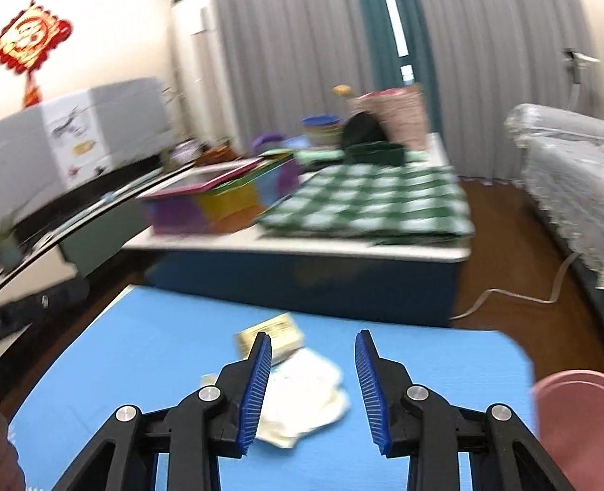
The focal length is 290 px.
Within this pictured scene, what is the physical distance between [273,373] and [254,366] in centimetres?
22.4

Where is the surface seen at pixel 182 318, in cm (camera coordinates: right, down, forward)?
(-19.0, 11.2, 41.3)

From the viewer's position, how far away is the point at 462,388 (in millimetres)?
221

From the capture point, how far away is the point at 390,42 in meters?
1.515

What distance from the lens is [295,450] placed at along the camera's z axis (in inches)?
8.10

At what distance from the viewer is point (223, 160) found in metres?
0.539

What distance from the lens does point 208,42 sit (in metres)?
1.610

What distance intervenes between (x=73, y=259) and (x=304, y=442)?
4.314 feet

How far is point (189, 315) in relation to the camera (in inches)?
16.50

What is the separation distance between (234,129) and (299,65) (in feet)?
2.266

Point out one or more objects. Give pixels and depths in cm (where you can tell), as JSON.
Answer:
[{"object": "crumpled white paper wad", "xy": [308, 397], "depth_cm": 24.7}, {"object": "yellowish printed wrapper", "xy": [273, 333]}, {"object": "pink basin", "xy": [592, 449]}, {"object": "blue tabletop", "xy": [136, 337], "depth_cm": 38.8}]

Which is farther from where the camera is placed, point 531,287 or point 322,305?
point 531,287

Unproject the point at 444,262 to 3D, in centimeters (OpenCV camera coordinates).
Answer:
(14.4, 1.5, 26.4)

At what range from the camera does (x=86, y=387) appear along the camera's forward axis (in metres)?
0.296

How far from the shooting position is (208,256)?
39.9cm

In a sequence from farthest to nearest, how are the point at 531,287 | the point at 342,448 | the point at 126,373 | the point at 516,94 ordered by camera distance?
1. the point at 516,94
2. the point at 531,287
3. the point at 126,373
4. the point at 342,448

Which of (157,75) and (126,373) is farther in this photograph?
(157,75)

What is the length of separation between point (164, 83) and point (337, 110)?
1230 millimetres
